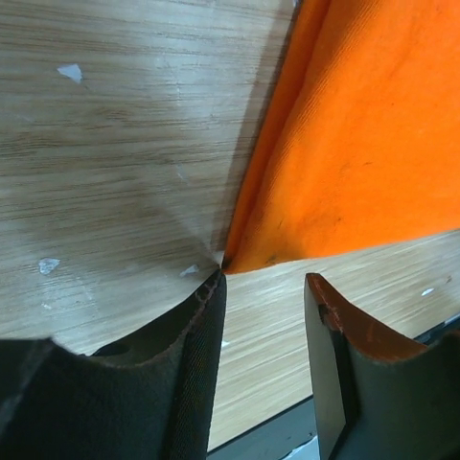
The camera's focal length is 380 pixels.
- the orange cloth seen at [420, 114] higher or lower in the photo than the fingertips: higher
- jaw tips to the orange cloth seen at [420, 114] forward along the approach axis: 4 centimeters
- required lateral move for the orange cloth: right
